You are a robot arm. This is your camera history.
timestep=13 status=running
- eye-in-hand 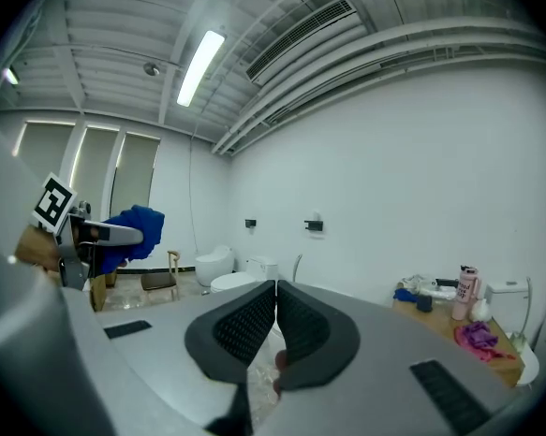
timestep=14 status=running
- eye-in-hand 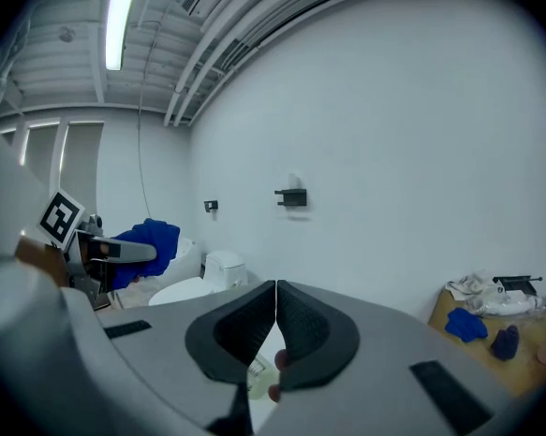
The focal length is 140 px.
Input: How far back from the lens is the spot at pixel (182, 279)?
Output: Approximately 1.47 m
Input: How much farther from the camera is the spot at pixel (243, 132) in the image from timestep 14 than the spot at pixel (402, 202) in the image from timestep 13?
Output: 0.26 m
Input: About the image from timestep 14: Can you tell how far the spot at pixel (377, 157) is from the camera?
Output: Approximately 0.49 m
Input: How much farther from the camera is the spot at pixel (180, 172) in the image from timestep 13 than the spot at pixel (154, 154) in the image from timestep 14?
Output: 0.56 m
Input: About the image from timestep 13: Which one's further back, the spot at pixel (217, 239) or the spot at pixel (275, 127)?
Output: The spot at pixel (217, 239)
